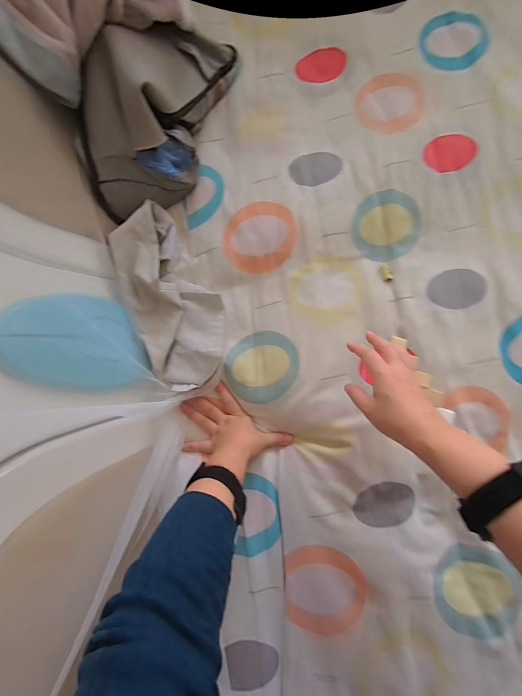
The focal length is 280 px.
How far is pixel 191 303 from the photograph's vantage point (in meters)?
0.474

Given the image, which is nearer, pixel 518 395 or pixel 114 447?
pixel 114 447

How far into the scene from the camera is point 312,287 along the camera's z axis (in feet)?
1.543

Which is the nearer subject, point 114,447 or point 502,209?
point 114,447

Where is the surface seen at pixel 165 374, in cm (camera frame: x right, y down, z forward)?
(-15.5, 4.2, 45.6)

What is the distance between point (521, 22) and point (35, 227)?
2.822 ft

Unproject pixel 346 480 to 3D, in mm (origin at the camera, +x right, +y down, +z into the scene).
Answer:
(125, 193, 413)

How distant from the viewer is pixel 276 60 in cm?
51.8

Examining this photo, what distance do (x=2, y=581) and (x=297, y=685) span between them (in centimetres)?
40.8

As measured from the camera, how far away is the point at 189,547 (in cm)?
23.4

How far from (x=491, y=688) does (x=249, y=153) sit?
34.80 inches

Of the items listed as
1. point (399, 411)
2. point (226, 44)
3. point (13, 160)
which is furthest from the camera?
point (226, 44)

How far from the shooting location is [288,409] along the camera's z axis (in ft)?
1.461

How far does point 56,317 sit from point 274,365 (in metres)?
0.300

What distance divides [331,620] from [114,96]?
794 mm

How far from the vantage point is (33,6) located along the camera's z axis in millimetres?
349

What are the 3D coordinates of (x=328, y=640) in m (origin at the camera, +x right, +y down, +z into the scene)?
(0.094, 0.404, 0.390)

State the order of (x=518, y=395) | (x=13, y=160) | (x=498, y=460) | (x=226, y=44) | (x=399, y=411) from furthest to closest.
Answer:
(x=226, y=44) → (x=518, y=395) → (x=13, y=160) → (x=399, y=411) → (x=498, y=460)

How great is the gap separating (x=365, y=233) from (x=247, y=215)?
0.203 meters

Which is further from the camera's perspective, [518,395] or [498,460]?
[518,395]

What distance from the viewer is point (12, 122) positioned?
35.1 cm

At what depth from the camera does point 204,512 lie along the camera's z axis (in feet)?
0.889

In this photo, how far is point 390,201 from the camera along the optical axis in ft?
1.590
